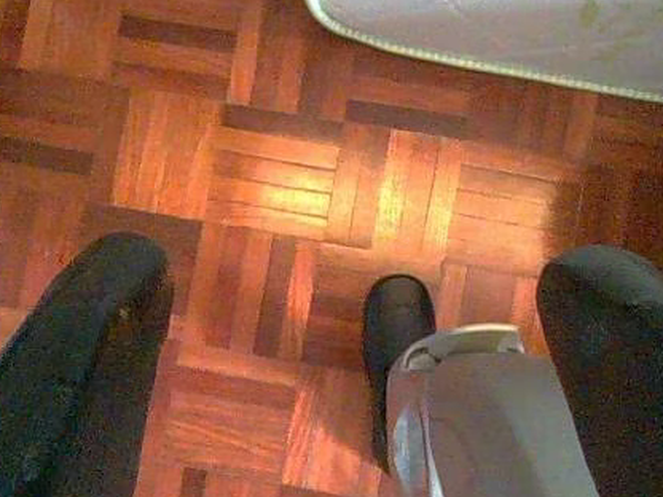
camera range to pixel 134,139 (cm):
65.5
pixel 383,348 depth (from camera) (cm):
60.7
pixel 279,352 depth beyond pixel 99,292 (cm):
57.3
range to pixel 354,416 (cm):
64.9
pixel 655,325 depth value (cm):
7.6
